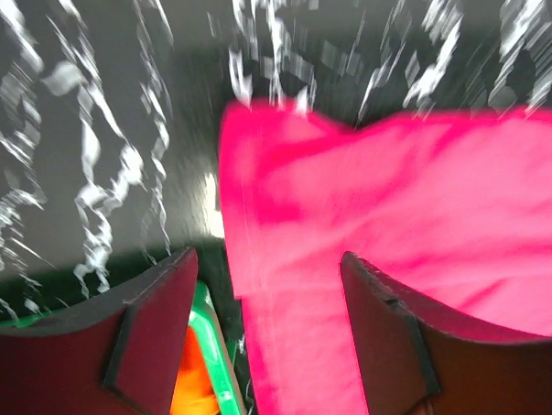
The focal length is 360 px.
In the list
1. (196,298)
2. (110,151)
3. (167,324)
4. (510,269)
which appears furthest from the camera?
(510,269)

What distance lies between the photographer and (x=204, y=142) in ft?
0.759

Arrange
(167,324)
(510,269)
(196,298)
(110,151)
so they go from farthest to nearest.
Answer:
(510,269)
(110,151)
(196,298)
(167,324)

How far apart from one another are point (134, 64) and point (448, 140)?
20.0 centimetres

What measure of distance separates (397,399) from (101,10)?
245 millimetres

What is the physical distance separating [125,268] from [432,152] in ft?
0.724

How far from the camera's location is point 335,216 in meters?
0.224

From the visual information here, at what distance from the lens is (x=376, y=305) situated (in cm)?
9.9

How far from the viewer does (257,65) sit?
0.724 ft

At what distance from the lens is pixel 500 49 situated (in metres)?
0.222

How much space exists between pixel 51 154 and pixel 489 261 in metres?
0.305

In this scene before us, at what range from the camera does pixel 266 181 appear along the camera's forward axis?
0.708 feet

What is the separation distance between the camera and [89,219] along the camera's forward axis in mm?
241

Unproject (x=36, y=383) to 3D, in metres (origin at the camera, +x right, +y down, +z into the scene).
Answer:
(-0.037, 0.027, 0.053)

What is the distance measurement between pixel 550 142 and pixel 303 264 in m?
0.180

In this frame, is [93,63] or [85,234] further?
[85,234]

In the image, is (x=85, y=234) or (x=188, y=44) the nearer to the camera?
(x=188, y=44)

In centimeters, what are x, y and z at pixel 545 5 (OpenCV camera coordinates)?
(16.2, -12.2, 21.6)

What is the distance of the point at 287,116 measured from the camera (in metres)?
0.218

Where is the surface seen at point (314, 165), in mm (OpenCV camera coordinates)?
(23, -25, 215)

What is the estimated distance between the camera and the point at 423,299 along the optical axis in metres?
0.091

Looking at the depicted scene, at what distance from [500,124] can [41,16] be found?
28.9 cm

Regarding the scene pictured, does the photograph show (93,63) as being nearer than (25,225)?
Yes
